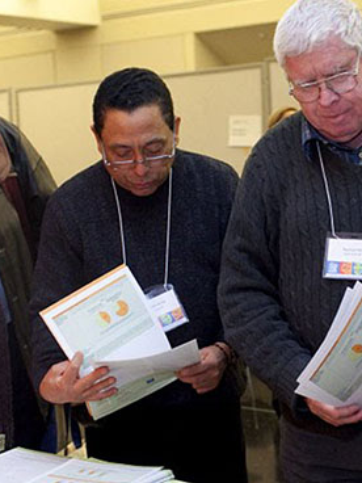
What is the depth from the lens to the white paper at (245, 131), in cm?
416.4
